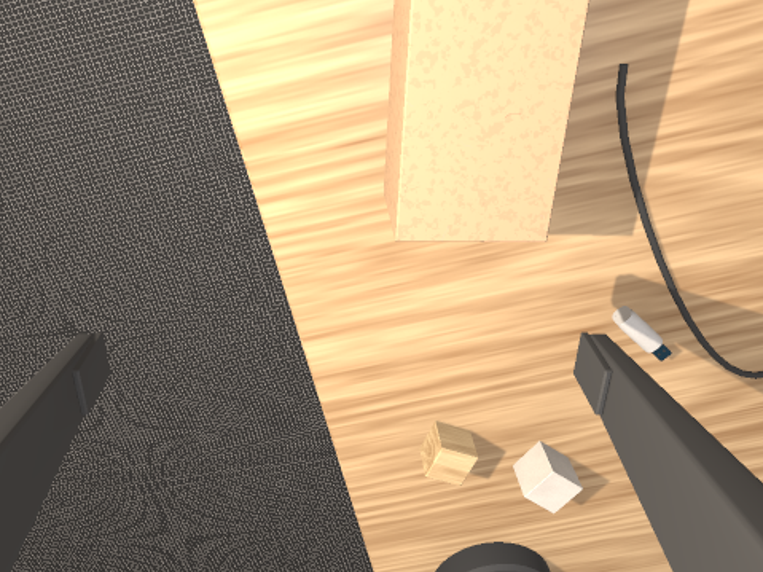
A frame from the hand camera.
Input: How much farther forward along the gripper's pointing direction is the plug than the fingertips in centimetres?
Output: 17.6
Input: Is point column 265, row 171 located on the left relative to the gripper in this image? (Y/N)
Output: Y
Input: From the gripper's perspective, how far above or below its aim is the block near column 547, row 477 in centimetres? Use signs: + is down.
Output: 21.3
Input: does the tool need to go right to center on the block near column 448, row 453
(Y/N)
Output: Y
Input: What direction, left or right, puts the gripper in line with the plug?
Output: right
